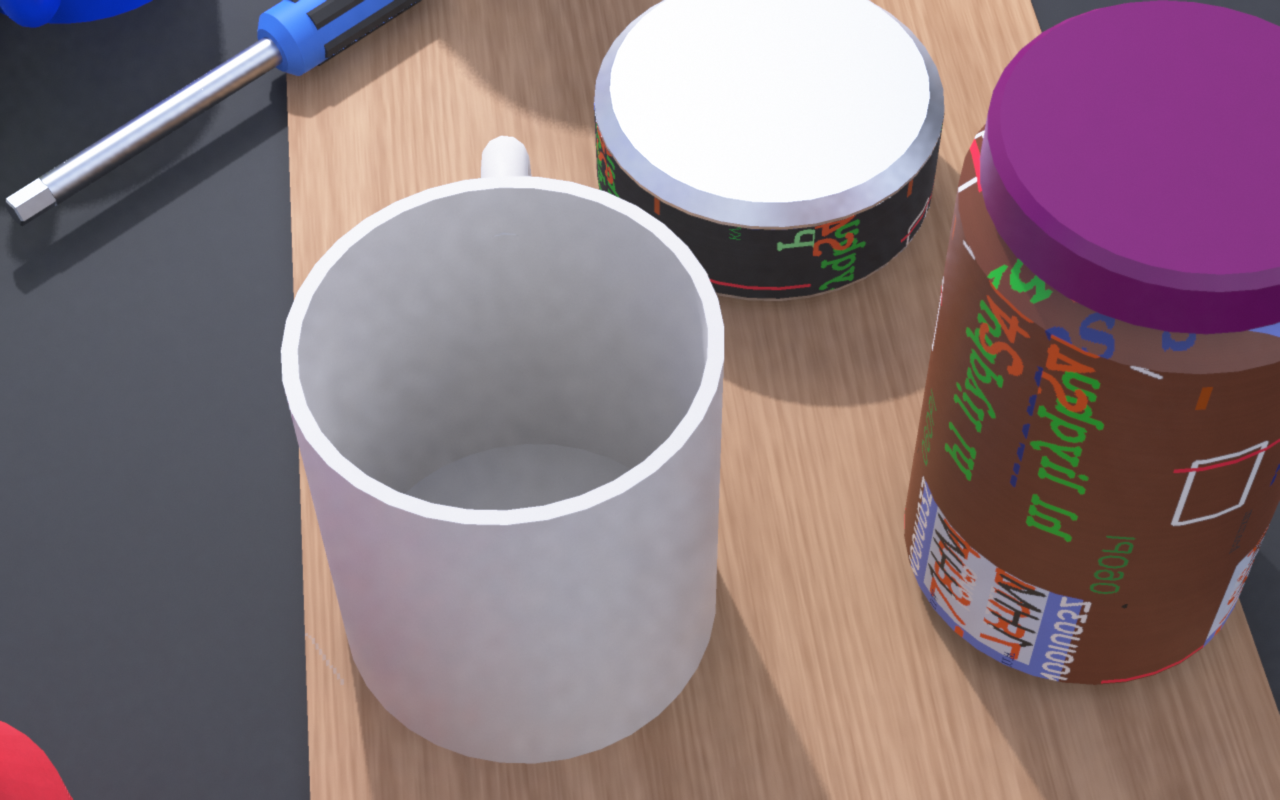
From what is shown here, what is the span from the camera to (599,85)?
502 millimetres

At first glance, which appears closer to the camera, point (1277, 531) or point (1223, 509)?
point (1223, 509)

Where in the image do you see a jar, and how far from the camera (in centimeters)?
[1108,348], 34.8 centimeters

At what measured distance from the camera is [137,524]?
46.9 cm

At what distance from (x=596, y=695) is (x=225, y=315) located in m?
0.154

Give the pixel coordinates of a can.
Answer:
[773,137]

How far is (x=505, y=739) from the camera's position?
1.381 ft

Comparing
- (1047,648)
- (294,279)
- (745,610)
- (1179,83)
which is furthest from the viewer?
(294,279)

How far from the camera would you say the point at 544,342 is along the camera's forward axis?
0.442m

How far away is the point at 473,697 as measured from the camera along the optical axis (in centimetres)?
40.8

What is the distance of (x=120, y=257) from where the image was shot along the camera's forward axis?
517 millimetres

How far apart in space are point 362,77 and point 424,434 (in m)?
0.136

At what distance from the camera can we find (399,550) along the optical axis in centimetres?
37.1

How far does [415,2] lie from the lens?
1.850ft

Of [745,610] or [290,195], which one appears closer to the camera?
[745,610]

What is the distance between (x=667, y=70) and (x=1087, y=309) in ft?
0.589

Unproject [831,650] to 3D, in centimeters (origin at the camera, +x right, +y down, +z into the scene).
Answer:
(4.1, 5.4, 44.4)

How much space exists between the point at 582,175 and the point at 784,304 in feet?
0.217

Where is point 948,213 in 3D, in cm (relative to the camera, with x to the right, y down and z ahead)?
(7.8, -4.7, 51.9)
